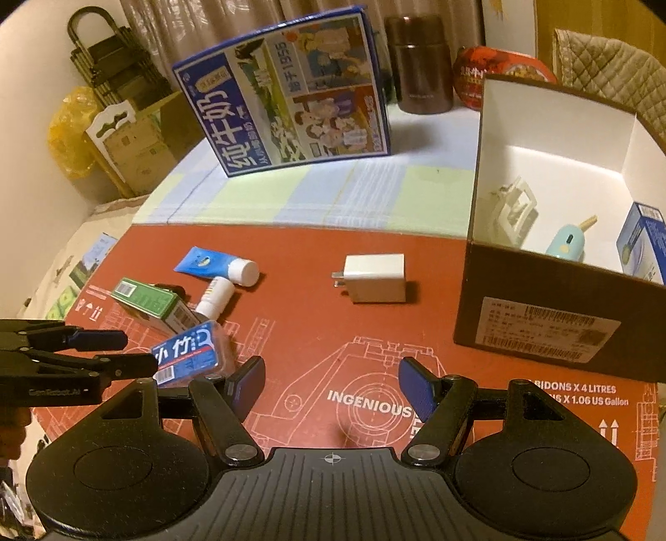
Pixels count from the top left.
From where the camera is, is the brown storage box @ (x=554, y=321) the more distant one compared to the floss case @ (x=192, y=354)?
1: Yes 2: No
2
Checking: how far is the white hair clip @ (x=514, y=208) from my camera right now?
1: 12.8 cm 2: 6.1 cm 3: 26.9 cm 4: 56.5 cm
3
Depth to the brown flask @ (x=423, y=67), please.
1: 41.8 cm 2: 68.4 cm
1
